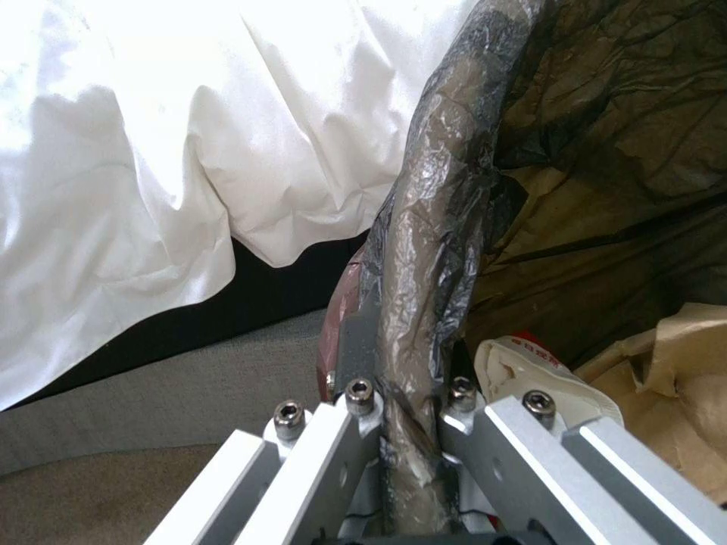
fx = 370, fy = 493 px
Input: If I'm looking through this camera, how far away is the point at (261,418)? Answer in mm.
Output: 505 millimeters from the camera.
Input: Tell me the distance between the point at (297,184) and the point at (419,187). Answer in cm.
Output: I'd say 15.6 centimeters.
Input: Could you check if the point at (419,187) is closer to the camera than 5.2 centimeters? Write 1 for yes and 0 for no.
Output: 0
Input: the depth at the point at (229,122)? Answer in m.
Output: The camera is 0.217 meters from the point at (229,122).
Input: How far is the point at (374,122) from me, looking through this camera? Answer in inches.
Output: 10.1 inches or so.
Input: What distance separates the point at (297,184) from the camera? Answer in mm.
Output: Depth: 252 millimeters.
